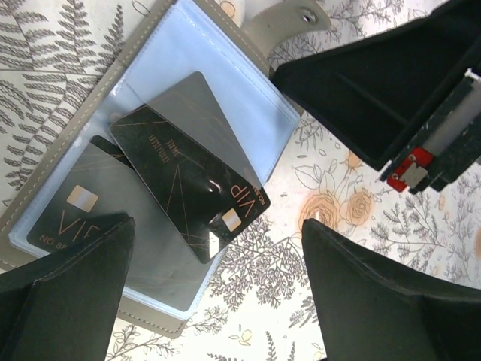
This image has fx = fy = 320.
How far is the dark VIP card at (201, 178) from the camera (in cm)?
16.1
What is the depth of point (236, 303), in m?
0.197
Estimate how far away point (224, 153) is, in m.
0.168
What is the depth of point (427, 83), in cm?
13.5
